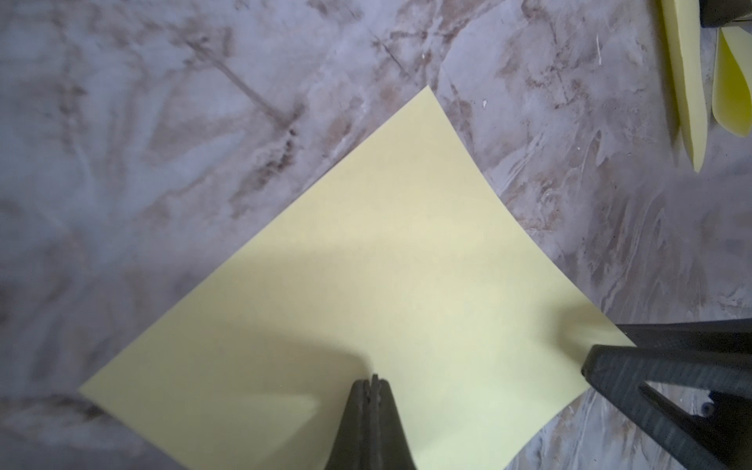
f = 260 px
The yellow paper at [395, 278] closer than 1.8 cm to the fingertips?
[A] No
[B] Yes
[A] No
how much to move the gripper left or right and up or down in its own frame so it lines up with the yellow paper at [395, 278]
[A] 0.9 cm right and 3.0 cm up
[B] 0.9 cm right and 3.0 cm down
[A] 0.9 cm right and 3.0 cm up
